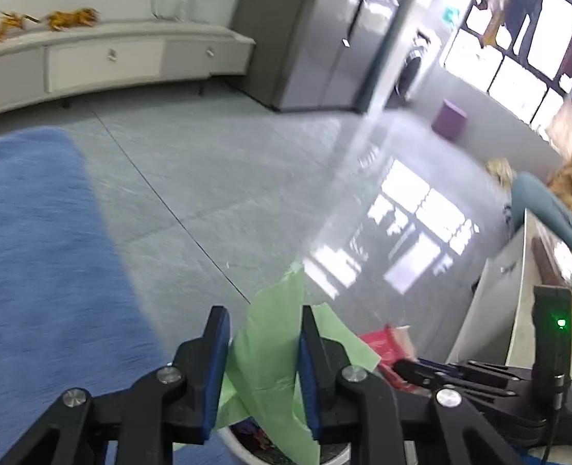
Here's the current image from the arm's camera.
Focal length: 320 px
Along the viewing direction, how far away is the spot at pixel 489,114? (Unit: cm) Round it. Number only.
284
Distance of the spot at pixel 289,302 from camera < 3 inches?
no
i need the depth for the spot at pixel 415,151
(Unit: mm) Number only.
2264
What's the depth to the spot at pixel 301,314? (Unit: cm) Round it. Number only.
11
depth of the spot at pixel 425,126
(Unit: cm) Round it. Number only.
307
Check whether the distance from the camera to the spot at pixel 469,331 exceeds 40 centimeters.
yes
